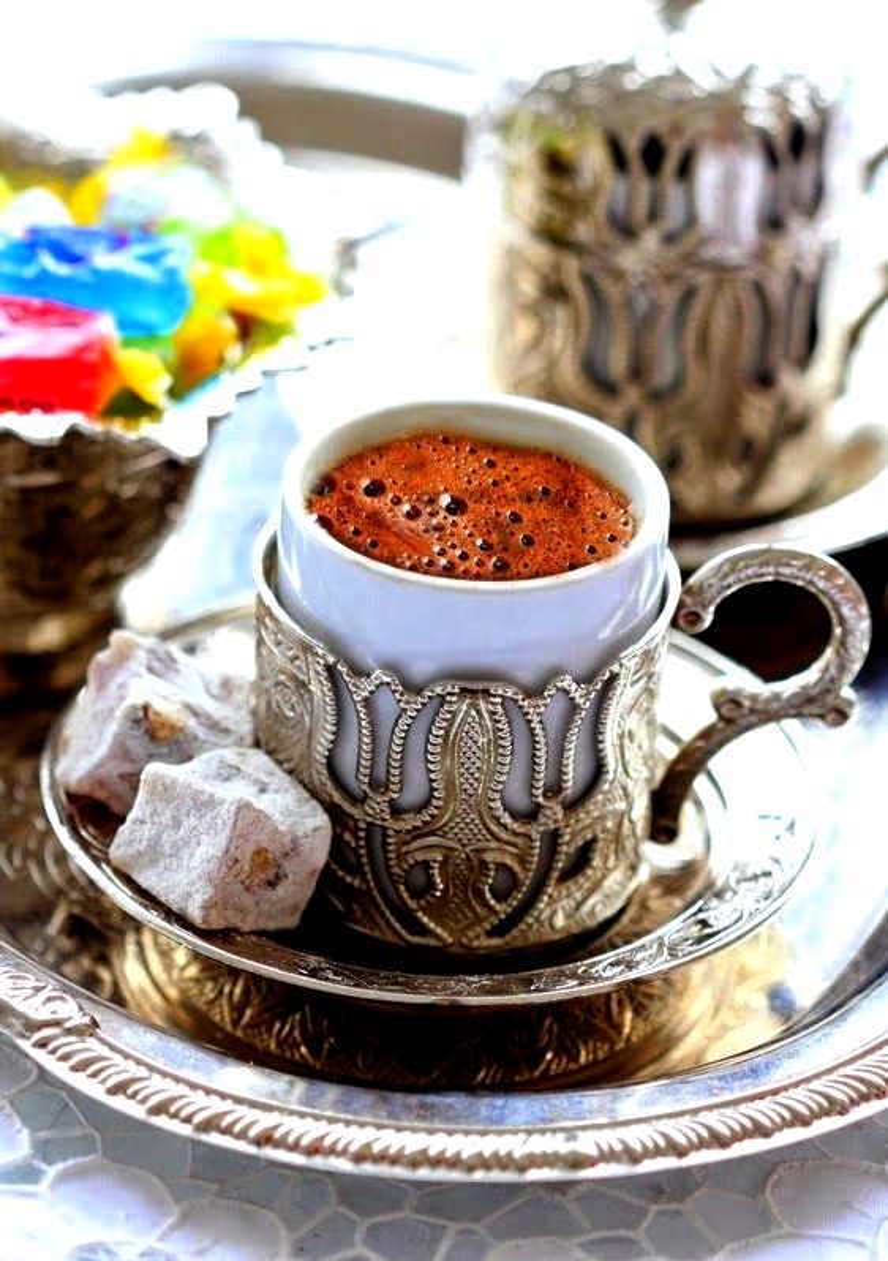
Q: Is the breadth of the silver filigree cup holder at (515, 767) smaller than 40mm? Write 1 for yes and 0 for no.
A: 0
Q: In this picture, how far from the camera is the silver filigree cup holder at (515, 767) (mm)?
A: 459mm
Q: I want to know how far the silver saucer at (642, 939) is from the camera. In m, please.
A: 0.475m
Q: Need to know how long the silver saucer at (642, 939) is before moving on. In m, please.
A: 0.110m
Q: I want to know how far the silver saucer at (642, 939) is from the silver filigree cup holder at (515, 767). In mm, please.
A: 37mm
